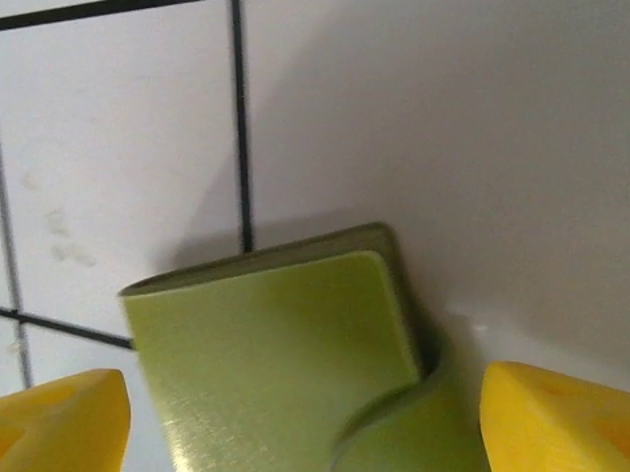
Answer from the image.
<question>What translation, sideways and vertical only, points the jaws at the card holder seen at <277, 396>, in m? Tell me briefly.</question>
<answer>You'd go 0.005 m left and 0.017 m down.</answer>
